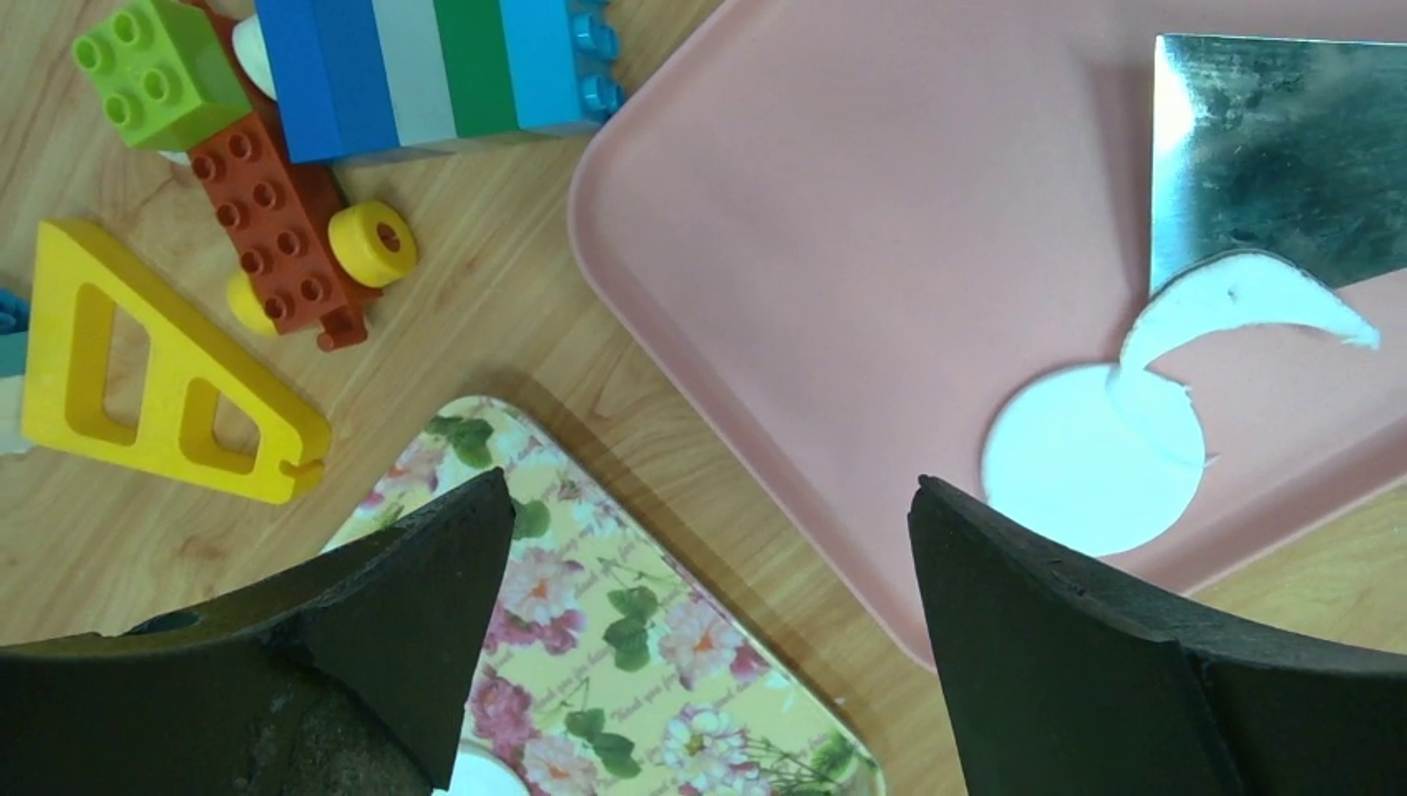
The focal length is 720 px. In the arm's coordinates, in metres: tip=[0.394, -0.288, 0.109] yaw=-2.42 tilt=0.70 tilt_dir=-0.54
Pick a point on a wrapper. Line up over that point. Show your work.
Wrapper: at (1087, 461)
Going straight down, the gripper lands at: (778, 396)
Gap right in the image ≈ 0.096 m
Gap up in the image ≈ -0.014 m
Image right, in the arm's axes = (cos(yaw), sin(yaw)) = (cos(-2.42), sin(-2.42)) = (-0.751, -0.661)
Image up, in the arm's axes = (-sin(yaw), cos(yaw)) = (0.661, -0.751)
Move = gap right × image right + gap up × image up = 0.096 × (-0.751, -0.661) + (-0.014) × (0.661, -0.751) = (-0.081, -0.053) m
Goal = tip + move = (0.394, -0.288) + (-0.081, -0.053) = (0.313, -0.341) m
Distance to move = √((-0.081)² + (-0.053)²) = 0.097 m
Lined up before the move (within 0.02 m)? 0.097 ≥ 0.02, so no
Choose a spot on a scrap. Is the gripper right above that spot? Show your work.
Scrap: at (1236, 299)
Going straight down, the gripper lands at: (778, 396)
Gap right in the image ≈ 0.125 m
Gap up in the image ≈ 0.038 m
Image right, in the arm's axes = (cos(yaw), sin(yaw)) = (cos(-2.42), sin(-2.42)) = (-0.751, -0.661)
Image up, in the arm's axes = (-sin(yaw), cos(yaw)) = (0.661, -0.751)
Move = gap right × image right + gap up × image up = 0.125 × (-0.751, -0.661) + 0.038 × (0.661, -0.751) = (-0.069, -0.111) m
Goal = tip + move = (0.394, -0.288) + (-0.069, -0.111) = (0.325, -0.399) m
Distance to move = √((-0.069)² + (-0.111)²) = 0.131 m
Lined up (within 0.02 m)? 0.131 ≥ 0.02, so no
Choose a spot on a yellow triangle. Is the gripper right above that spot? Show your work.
Yellow triangle: at (150, 373)
Going straight down, the gripper lands at: (778, 396)
Gap right in the image ≈ -0.238 m
Gap up in the image ≈ -0.004 m
Image right, in the arm's axes = (cos(yaw), sin(yaw)) = (cos(-2.42), sin(-2.42)) = (-0.751, -0.661)
Image up, in the arm's axes = (-sin(yaw), cos(yaw)) = (0.661, -0.751)
Move = gap right × image right + gap up × image up = -0.238 × (-0.751, -0.661) + (-0.004) × (0.661, -0.751) = (0.176, 0.160) m
Goal = tip + move = (0.394, -0.288) + (0.176, 0.160) = (0.570, -0.128) m
Distance to move = √(0.176² + 0.160²) = 0.238 m
Lined up (within 0.02 m)? 0.238 ≥ 0.02, so no
